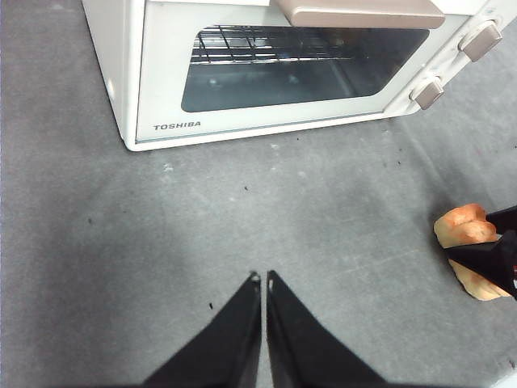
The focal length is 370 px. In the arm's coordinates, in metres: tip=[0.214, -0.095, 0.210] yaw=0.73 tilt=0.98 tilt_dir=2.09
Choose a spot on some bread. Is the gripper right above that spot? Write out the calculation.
Bread: at (464, 230)
Spot straight below the gripper: (193, 361)
Gap right in the picture ≈ 0.274 m
Gap up in the picture ≈ 0.137 m
Picture right, in the arm's axes = (cos(yaw), sin(yaw)) = (cos(0.73), sin(0.73)) = (0.745, 0.667)
Picture up, in the arm's axes = (-sin(yaw), cos(yaw)) = (-0.667, 0.745)
Move = gap right · picture right + gap up · picture up = 0.274 · (0.745, 0.667) + 0.137 · (-0.667, 0.745) = (0.113, 0.285) m
Target = tip + move = (0.214, -0.095) + (0.113, 0.285) = (0.327, 0.190) m
Length of the move = √(0.113² + 0.285²) = 0.307 m
Lined up (within 0.02 m)? 0.307 ≥ 0.02, so no
